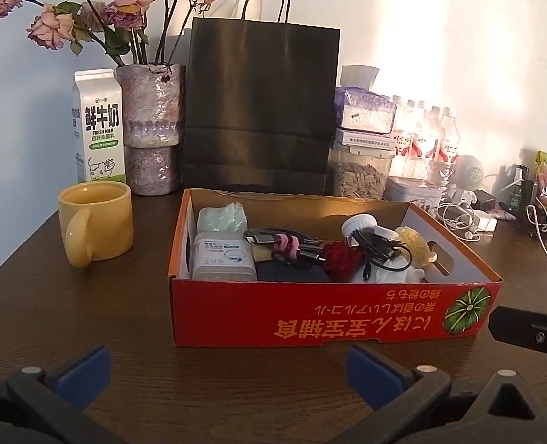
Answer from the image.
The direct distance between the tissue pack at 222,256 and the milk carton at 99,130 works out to 33.5 centimetres.
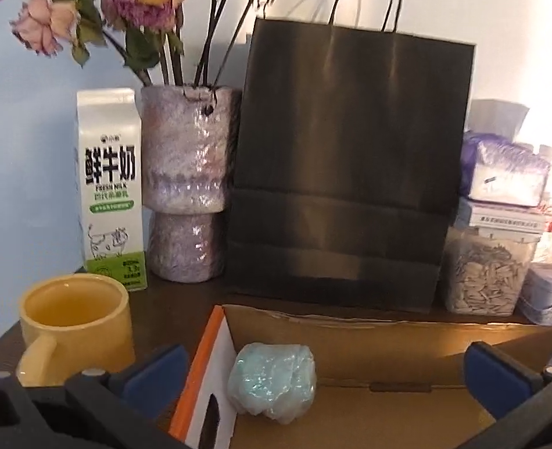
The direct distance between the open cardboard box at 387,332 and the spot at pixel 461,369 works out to 8.5 centimetres.
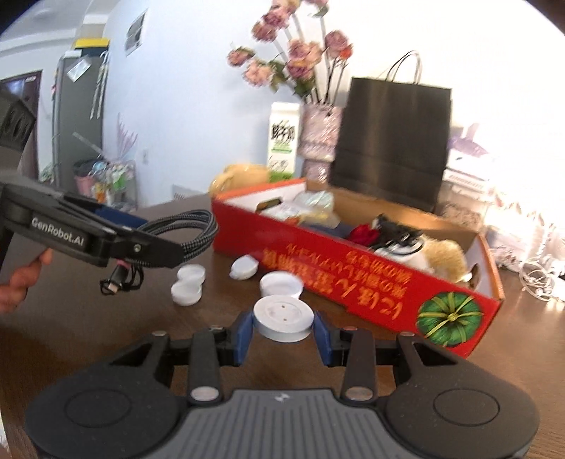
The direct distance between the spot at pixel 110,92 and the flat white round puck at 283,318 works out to 267.6 centimetres.
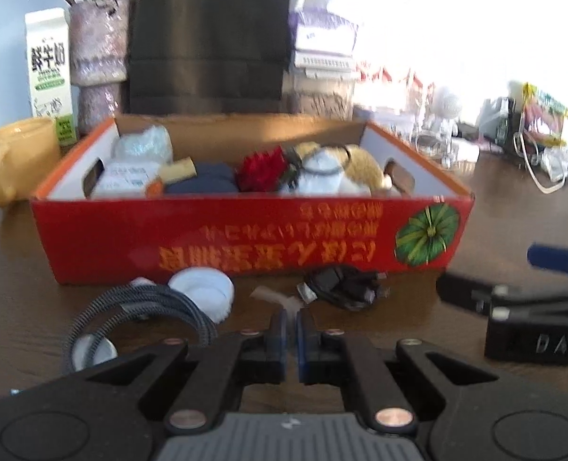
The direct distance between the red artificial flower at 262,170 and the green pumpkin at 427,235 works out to 14.5 centimetres.
